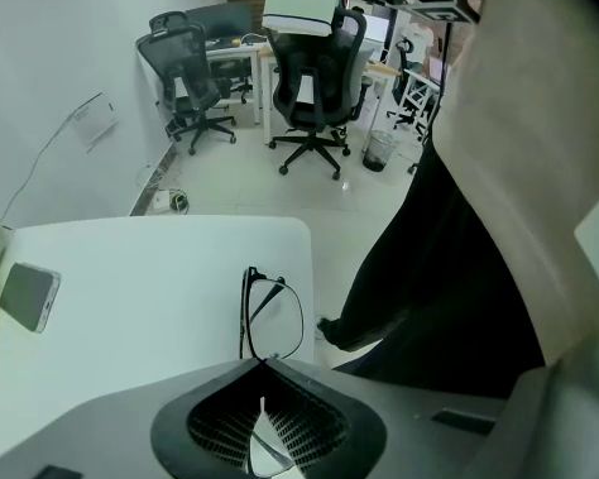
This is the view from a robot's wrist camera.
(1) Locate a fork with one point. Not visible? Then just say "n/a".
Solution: n/a
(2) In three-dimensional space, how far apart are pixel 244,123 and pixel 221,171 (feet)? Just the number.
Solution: 3
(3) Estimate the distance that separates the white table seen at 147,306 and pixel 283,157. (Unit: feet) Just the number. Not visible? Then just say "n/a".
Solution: 5
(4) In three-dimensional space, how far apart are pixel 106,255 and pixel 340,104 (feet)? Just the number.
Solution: 4
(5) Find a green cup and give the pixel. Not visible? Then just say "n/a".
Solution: n/a
